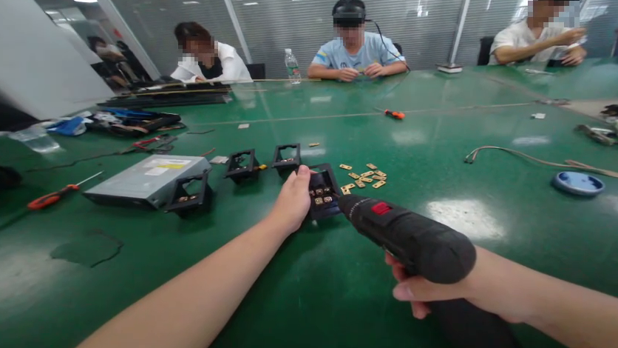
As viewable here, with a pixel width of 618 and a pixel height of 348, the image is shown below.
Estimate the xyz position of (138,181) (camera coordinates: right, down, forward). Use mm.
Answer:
(-349, 17, 531)

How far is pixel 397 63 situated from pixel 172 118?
130.5 cm

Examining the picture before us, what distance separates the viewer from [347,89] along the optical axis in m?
1.33

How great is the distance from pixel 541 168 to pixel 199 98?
1.32 metres

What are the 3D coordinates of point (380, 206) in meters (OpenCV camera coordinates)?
(0.067, 0.040, 0.213)

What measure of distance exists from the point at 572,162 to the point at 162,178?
2.797 feet

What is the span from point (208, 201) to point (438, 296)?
1.431 ft

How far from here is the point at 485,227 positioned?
328mm

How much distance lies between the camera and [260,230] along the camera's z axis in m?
0.33

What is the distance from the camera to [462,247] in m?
0.15

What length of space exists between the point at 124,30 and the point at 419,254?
373.8 centimetres

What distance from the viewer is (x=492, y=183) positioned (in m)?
0.41

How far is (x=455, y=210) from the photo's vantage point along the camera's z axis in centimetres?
36.2

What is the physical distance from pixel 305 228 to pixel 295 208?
6.8 centimetres

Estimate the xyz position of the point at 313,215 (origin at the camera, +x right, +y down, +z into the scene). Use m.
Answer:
(0.008, 0.087, 0.381)

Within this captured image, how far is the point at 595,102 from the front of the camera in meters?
0.62

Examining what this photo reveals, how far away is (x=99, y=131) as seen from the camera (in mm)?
966

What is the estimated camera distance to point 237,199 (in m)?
0.50
